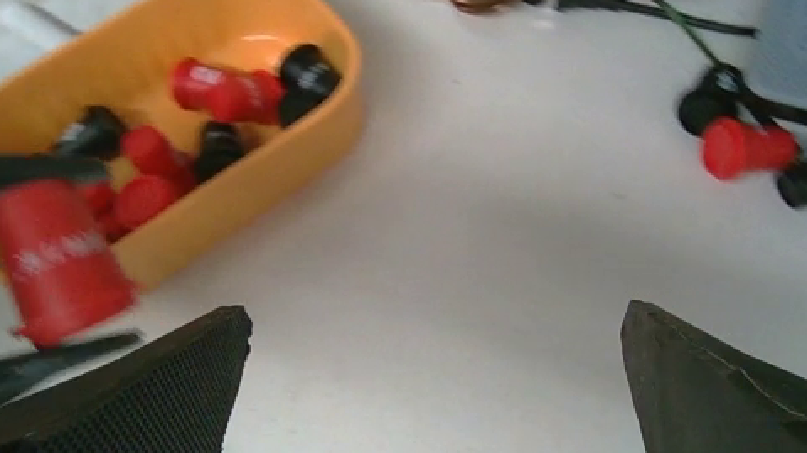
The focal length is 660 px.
<question>How far should you strafe to line up with the small red cylinder @ 68,282? A rough figure will do.</question>
<answer>Left: 98 mm.</answer>
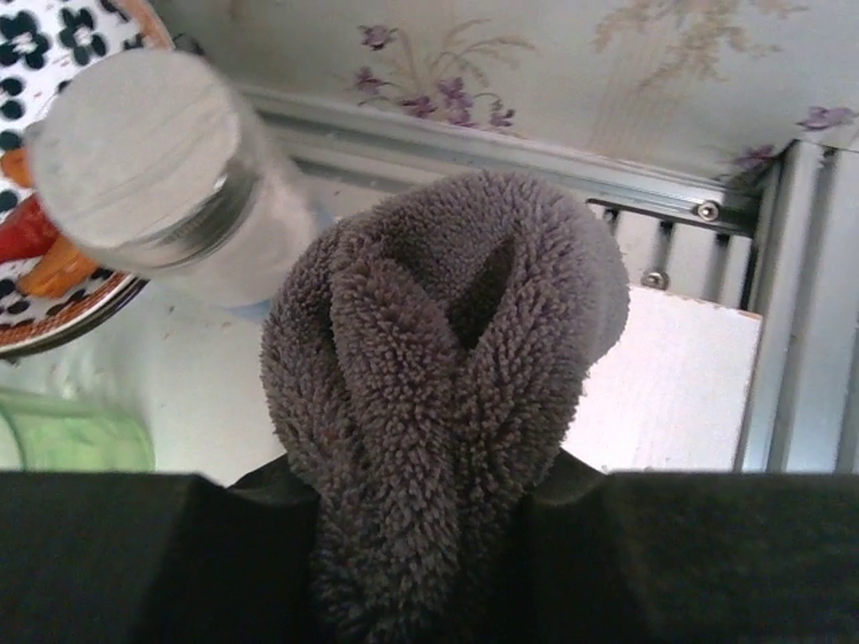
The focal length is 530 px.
<question>How far should you strafe to line up with the patterned bowl @ 51,39? A rough figure will do.</question>
<answer>Left: 190 mm.</answer>
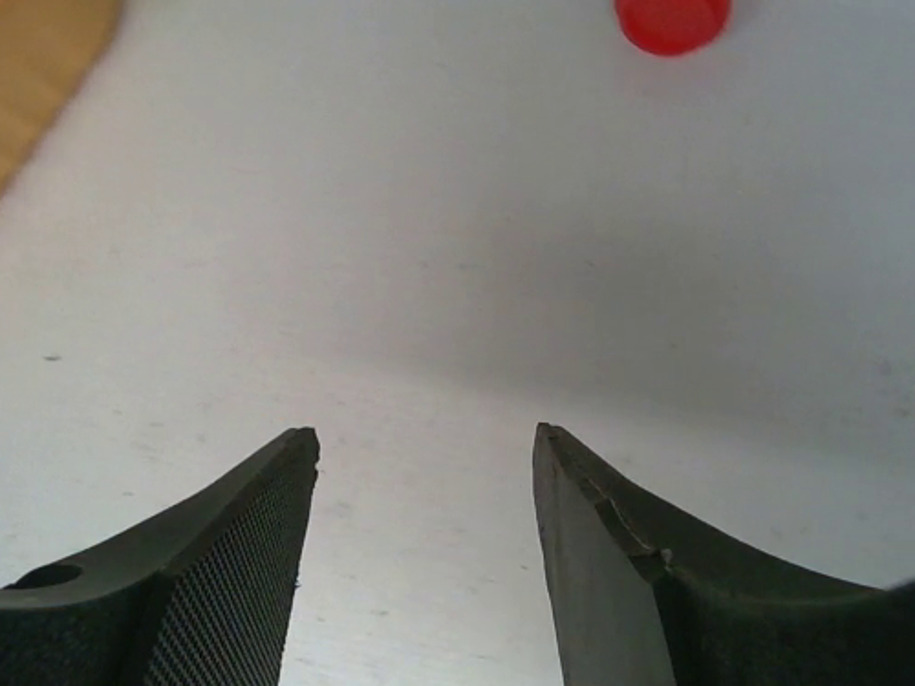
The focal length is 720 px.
<question>How far should you strafe to line up with the small red cylinder @ 672,0? A rough figure will do.</question>
<answer>Right: 82 mm.</answer>
